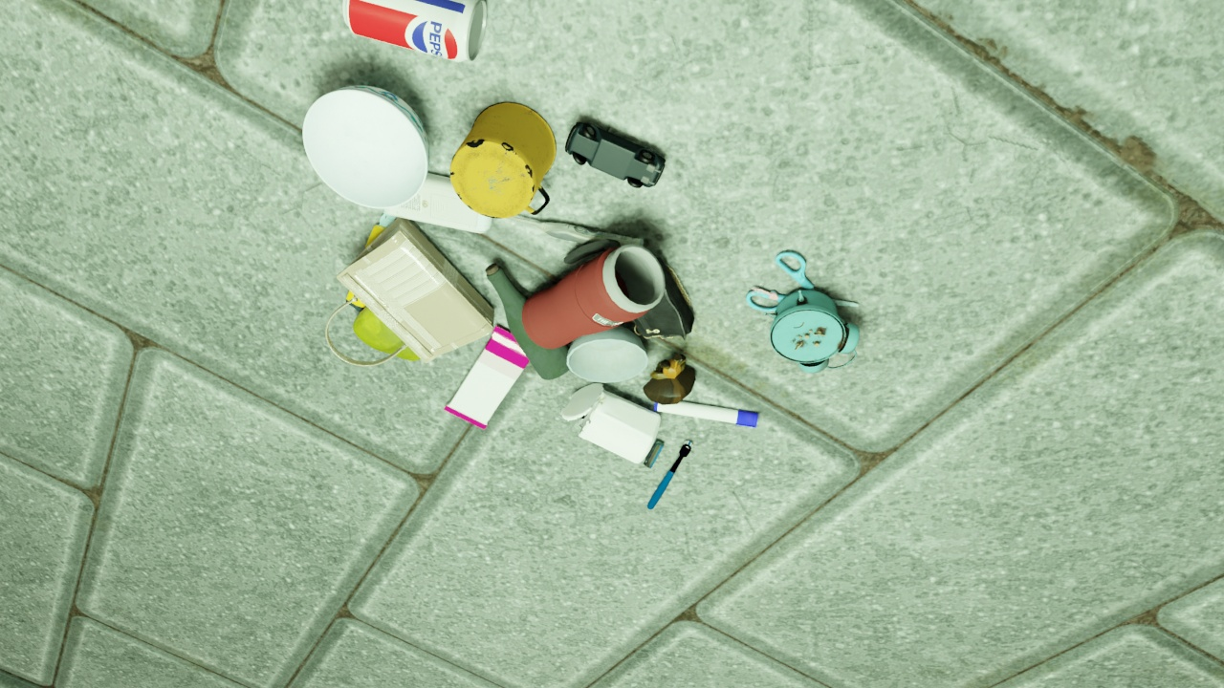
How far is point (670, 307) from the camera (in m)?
1.06
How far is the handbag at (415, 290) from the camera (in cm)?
113.9
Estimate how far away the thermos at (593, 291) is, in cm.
105.3
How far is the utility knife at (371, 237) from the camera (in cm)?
113.9
